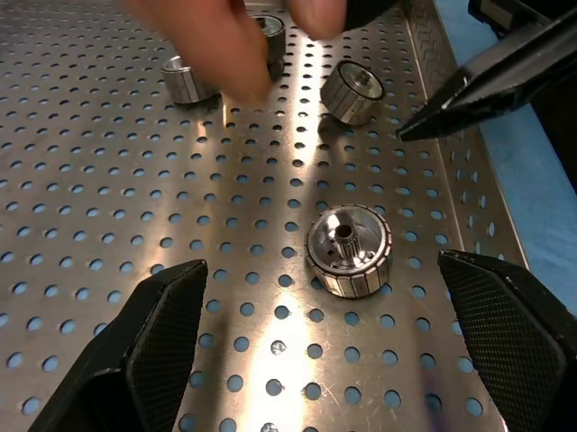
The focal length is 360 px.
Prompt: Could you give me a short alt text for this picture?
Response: A hand reaches over a perforated tray holding several small ridged cylinders, with black gripper fingers in the foreground.

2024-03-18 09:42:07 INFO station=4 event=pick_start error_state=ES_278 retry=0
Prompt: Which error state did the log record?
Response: ES_278

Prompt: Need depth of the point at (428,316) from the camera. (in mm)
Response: Roughly 150 mm from the viewpoint.

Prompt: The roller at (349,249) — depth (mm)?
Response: Depth: 149 mm.

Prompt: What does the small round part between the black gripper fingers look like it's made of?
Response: Shiny metal

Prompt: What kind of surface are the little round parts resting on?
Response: A shiny tray full of small holes

